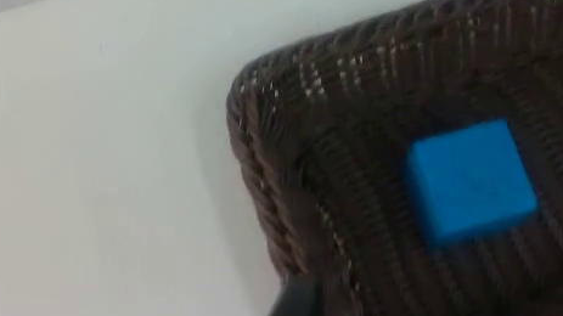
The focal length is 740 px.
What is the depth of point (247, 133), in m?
0.370
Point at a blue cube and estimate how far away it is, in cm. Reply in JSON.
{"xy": [471, 178], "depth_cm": 36.4}
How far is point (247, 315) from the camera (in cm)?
40.6
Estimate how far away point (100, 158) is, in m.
0.438
